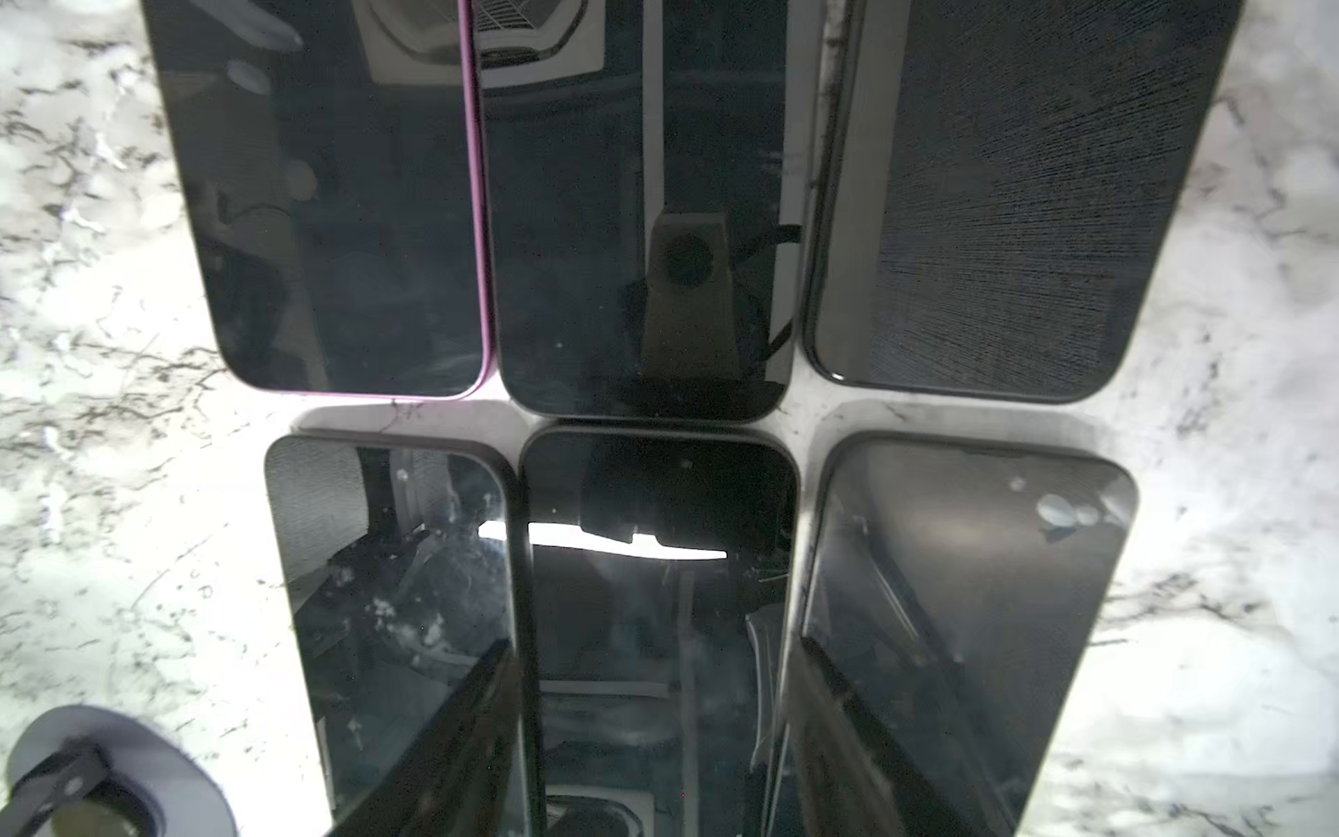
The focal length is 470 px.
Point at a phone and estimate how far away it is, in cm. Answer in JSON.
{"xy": [323, 100], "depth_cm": 10.0}
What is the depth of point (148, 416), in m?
0.132
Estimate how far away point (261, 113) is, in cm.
10.2
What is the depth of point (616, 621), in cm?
12.9
